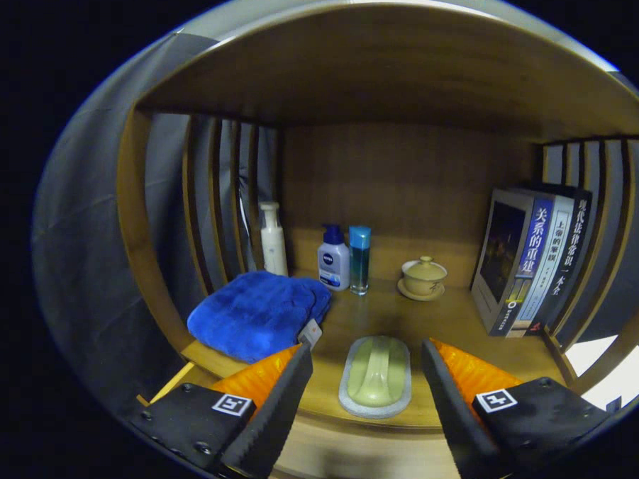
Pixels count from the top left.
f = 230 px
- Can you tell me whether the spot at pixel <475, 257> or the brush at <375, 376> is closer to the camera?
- the brush at <375, 376>
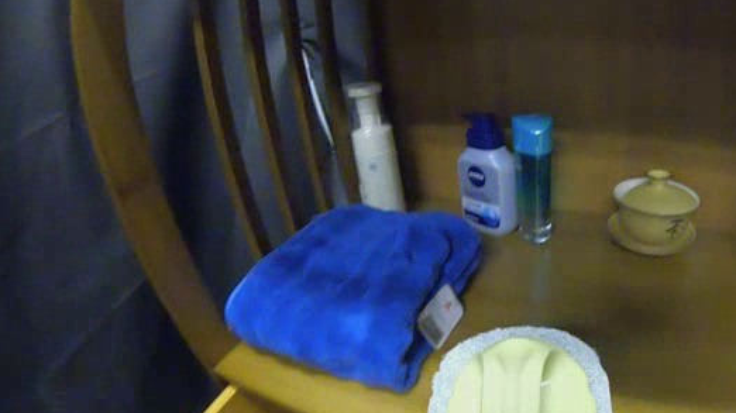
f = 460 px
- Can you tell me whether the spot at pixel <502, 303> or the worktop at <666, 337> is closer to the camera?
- the worktop at <666, 337>
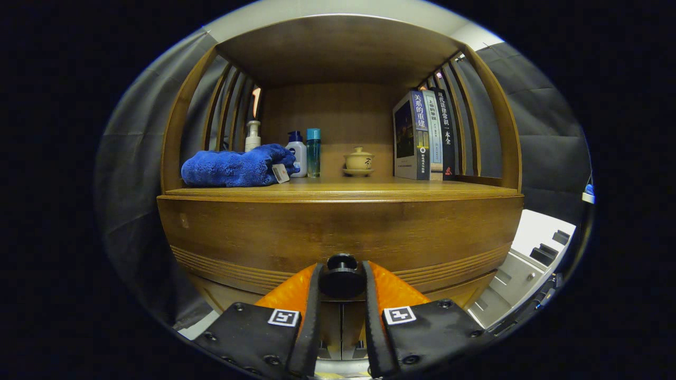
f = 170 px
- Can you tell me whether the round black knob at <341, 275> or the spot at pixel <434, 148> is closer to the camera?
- the round black knob at <341, 275>
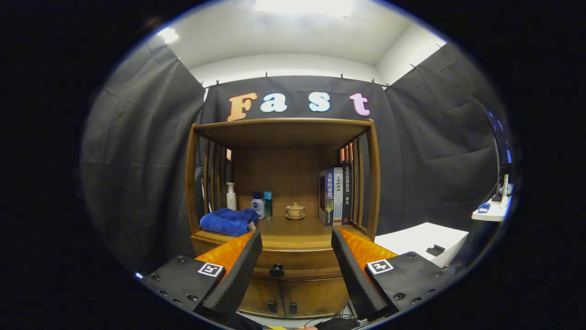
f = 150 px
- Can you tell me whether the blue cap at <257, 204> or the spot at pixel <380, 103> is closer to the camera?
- the blue cap at <257, 204>
